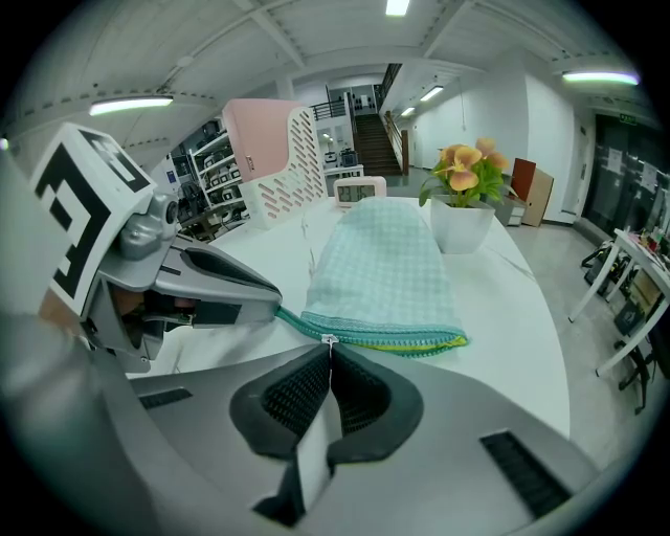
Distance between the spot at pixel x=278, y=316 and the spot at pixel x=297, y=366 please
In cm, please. about 8.1 cm
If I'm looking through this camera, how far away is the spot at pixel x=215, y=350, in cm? about 12.7 cm
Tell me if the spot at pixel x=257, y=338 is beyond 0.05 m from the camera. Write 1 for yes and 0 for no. 1
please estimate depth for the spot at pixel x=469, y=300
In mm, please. about 125 mm
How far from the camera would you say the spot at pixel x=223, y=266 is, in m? about 0.129 m
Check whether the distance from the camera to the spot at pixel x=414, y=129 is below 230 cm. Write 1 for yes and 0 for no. 0
